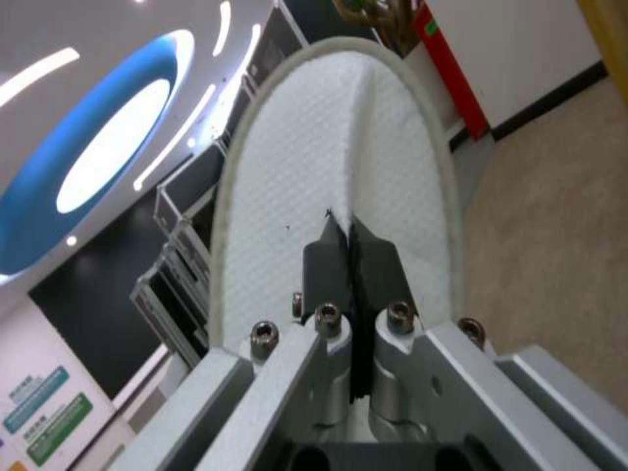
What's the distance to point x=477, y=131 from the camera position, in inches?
Roughly 65.9 in from the viewpoint.
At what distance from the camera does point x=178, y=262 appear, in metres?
Approximately 1.685 m.
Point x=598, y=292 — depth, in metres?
0.630 m or so.
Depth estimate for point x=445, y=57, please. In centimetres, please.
Point x=445, y=57 sits about 161.6 cm away.
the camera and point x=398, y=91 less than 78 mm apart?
No.
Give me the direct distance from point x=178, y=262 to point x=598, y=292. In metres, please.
I get 1.670 m.
